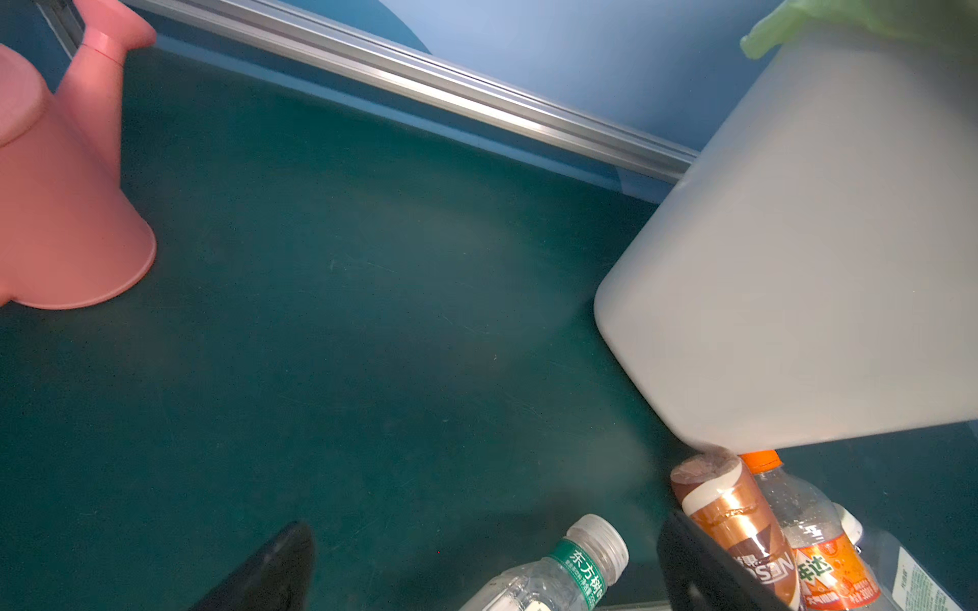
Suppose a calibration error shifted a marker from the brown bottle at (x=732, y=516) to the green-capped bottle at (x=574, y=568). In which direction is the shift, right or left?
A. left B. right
A
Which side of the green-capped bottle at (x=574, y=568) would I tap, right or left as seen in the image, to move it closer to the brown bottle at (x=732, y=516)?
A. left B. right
A
